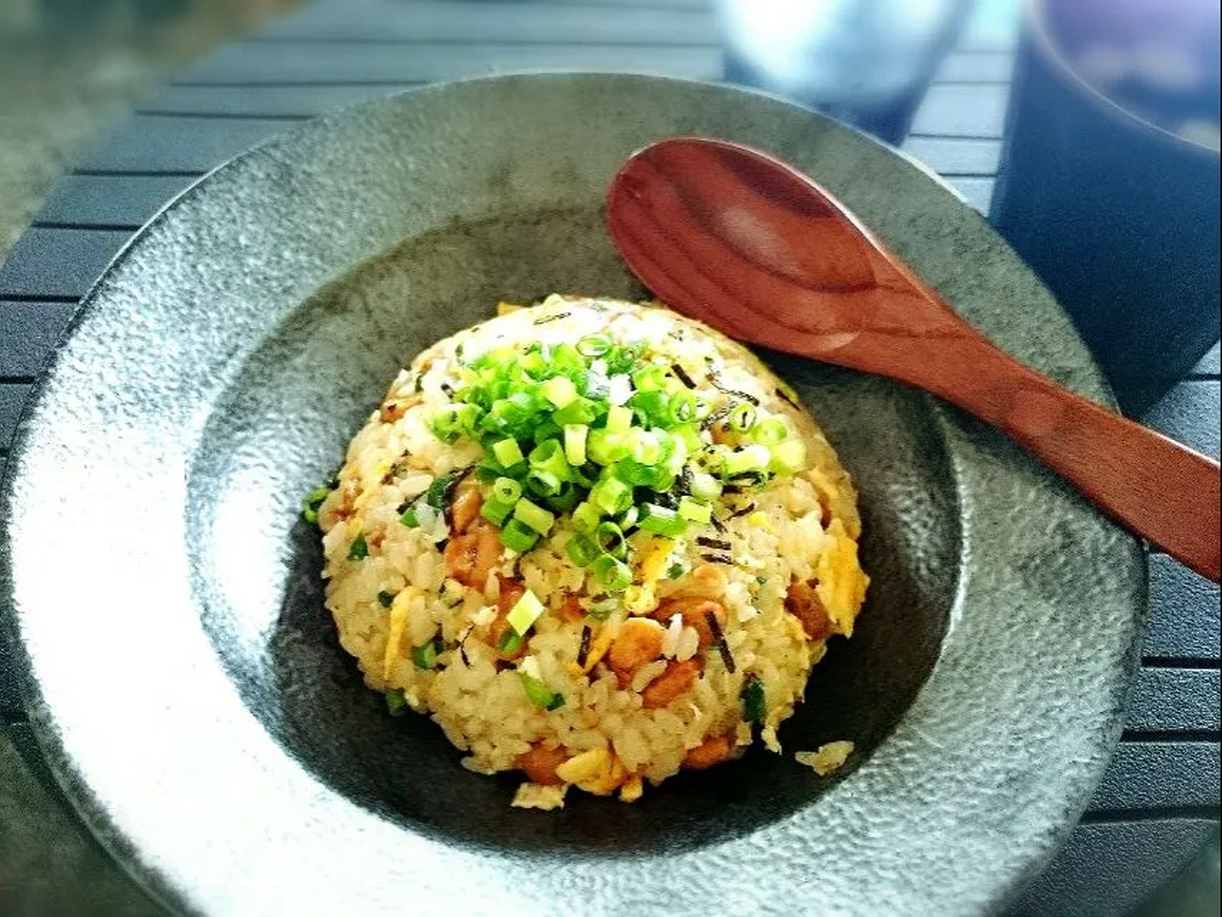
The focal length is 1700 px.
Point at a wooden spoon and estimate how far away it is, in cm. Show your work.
Location: (883, 327)
Edges: (621, 172), (1218, 525)
Apparent size = √((1218 - 621)² + (525 - 172)²) = 694 px
Actual size ≈ 15.3 cm
Distance = focal length · actual size / apparent size = 1700 · 15.3 / 694 = 37.5 cm
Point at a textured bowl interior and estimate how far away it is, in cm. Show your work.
Location: (325, 678)
Edges: (194, 472), (939, 644)
Apparent size = √((939 - 194)² + (644 - 472)²) = 765 px
Actual size ≈ 16.4 cm
Distance = focal length · actual size / apparent size = 1700 · 16.4 / 765 = 36.4 cm
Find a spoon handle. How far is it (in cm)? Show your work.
Location: (1100, 453)
Edges: (943, 353), (1221, 536)
Apparent size = √((1221 - 943)² + (536 - 353)²) = 333 px
Actual size ≈ 6.7 cm
Distance = focal length · actual size / apparent size = 1700 · 6.7 / 333 = 34.2 cm
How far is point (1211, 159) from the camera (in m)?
0.335
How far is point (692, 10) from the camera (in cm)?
52.2
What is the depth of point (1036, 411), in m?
0.352
